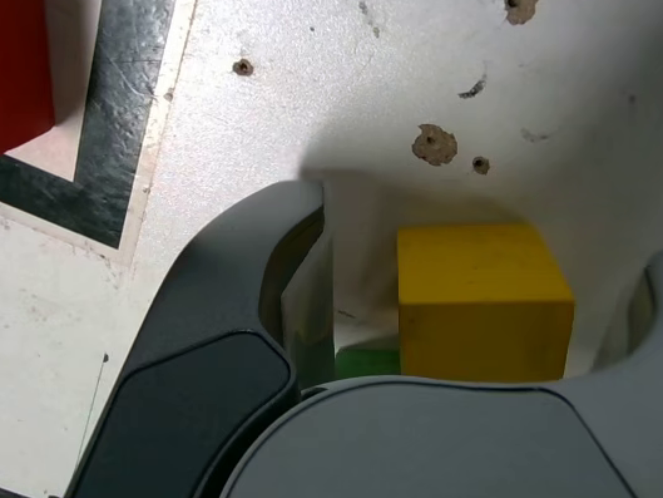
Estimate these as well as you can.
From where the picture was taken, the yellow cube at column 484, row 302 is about 11.1 centimetres away.
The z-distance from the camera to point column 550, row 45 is 12.0 centimetres.
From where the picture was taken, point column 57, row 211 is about 15.5 centimetres away.
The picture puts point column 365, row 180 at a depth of 14.1 centimetres.
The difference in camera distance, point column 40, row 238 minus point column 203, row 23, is 3.7 centimetres.
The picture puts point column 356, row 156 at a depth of 13.8 centimetres.
